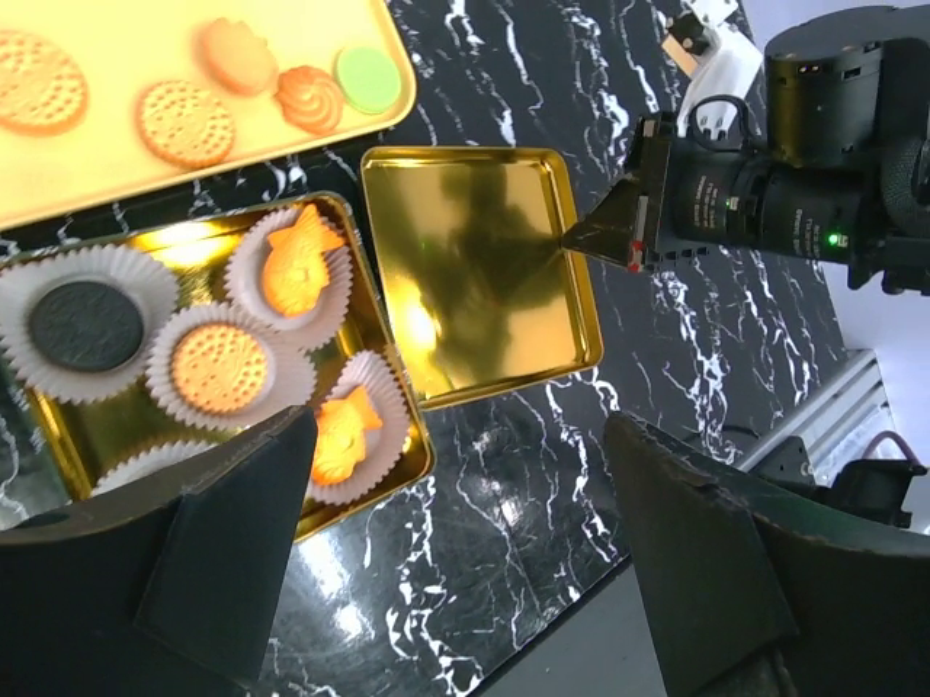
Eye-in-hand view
For the gold tin at (491, 312) and the black cookie at (85, 325), which is farther from the gripper's fingertips?
[1] the black cookie
[2] the gold tin
[2]

select one, left or right: which side of the orange cookie at (44, 86) is the gold tin at (491, 312) on in the picture?
[1] left
[2] right
[2]

As seen in the frame, should the black cookie at (85, 325) be carried up or down to reach the orange cookie at (44, 86)?
[1] down
[2] up
[2]

Which way should the gripper move sideways to get away from the orange tray at (127, 47), left or right?
[1] left
[2] right
[2]

Does sliding the orange cookie at (44, 86) across to the gold tin at (491, 312) bring it closer to the camera or take it farther from the camera?
[1] closer
[2] farther
[2]

To land on the orange tray at (127, 47), should the black cookie at (85, 325) move up or down on screen?
[1] down
[2] up
[2]

Would the fingertips end up beyond the orange tray at (127, 47) if the gripper moved forward exactly 30 cm?
[1] Yes
[2] No
[1]

